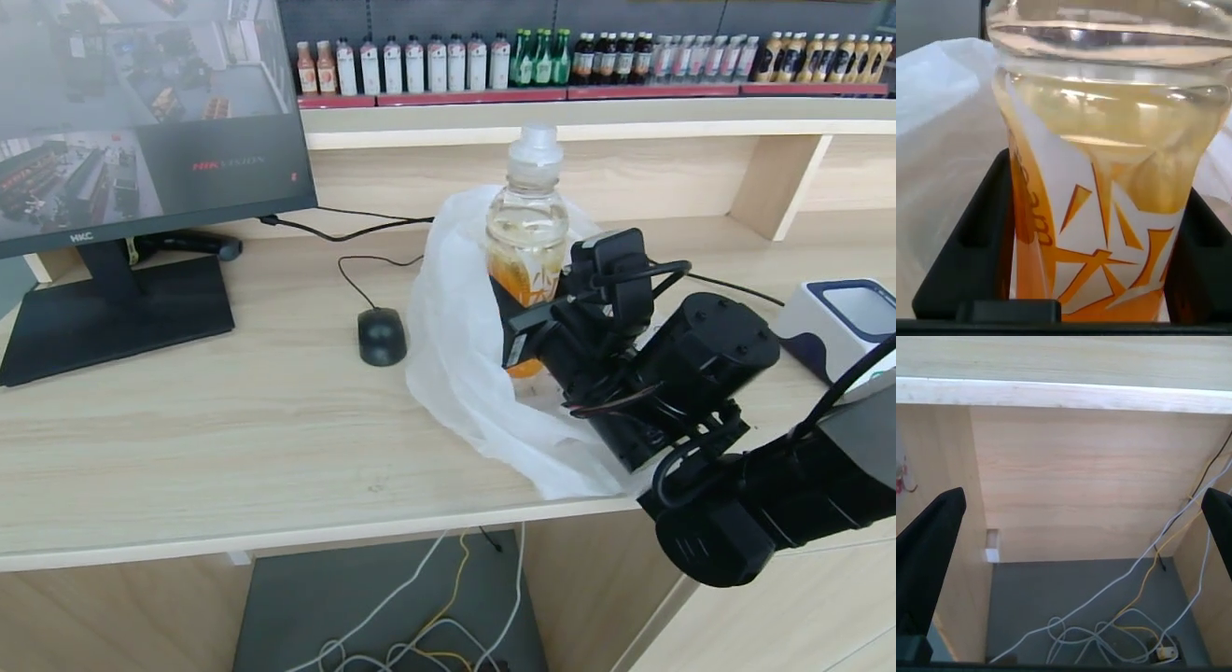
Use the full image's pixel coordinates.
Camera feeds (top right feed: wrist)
Say how much deeper the spot at pixel x=957, y=27 sits than the spot at pixel x=1210, y=180.
The spot at pixel x=957, y=27 sits 10.6 cm further back.

Find the depth of the spot at pixel x=1229, y=144.
Its depth is about 19.7 cm.

How far do you reckon the spot at pixel x=957, y=27 is from the spot at pixel x=1228, y=206?
I'd say 30.1 cm.

